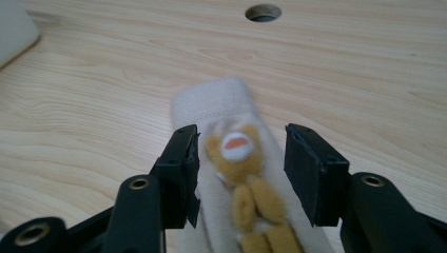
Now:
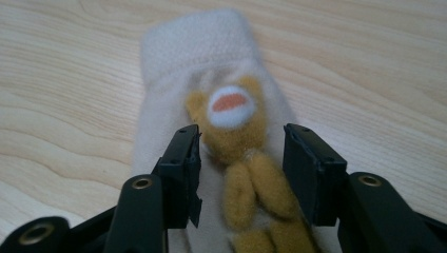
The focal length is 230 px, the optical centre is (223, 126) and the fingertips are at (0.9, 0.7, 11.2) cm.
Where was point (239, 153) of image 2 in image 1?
[243, 178]
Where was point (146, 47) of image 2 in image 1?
[175, 106]
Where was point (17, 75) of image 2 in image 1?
[78, 126]
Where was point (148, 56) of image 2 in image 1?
[176, 112]
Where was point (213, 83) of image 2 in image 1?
[224, 130]
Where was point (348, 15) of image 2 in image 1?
[321, 78]
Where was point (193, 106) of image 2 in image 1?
[210, 146]
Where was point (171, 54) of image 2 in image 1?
[193, 110]
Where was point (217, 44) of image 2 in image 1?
[226, 103]
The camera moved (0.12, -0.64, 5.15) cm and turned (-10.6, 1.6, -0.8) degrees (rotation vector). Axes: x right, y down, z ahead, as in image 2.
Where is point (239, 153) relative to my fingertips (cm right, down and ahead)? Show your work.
Match in image 1: (243, 178)
Lens distortion: small
With the camera's turn undone = (243, 178) rotated by (10.6, -1.6, 0.8) degrees = (236, 135)
Shift in y = 135 - 153 = -18 px
Pixels from centre = 135 - 126 = 9 px
Depth = (focal length * move down - pixels from centre * move ahead) / shift = (230 * (-0.64) - 9 * 5.15) / (-18) = (-147.2 - 46.35) / (-18) = -193.55 / (-18) = 10.8 cm
Right of the camera = (x - centre x) * depth / focal length = (239 - 223) * 10.8 / 230 = 0.8 cm
Down from the camera = (y - centre y) * depth / focal length = (153 - 126) * 10.8 / 230 = 1.3 cm
From the fingertips = (right, down, depth) - fingertips = (0.8, 1.3, 10.8) - (0.9, 0.7, 11.2) = (-0.1, 0.6, -0.4) cm
Would closing now pinch that exact spot? yes
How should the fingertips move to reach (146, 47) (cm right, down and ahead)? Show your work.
Match in image 1: (175, 106)
Lens distortion: small
With the camera's turn undone = (175, 106) rotated by (10.6, -1.6, 0.8) degrees = (167, 61)
Shift in x = 167 - 146 = 21 px
Pixels from centre = 167 - 223 = -56 px
Depth = (focal length * move right - pixels from centre * move ahead) / shift = (230 * 0.12 - (-56) * 5.15) / 21 = (27.6 - (-288.4)) / 21 = 316 / 21 = 15.0 cm
Right of the camera = (x - centre x) * depth / focal length = (146 - 223) * 15.0 / 230 = -5.0 cm
Down from the camera = (y - centre y) * depth / focal length = (47 - 126) * 15.0 / 230 = -5.2 cm
From the fingertips = (right, down, depth) - fingertips = (-5.0, -5.2, 15.0) - (0.9, 0.7, 11.2) = (-5.9, -5.9, 3.8) cm
Would closing now pinch that exact spot? no
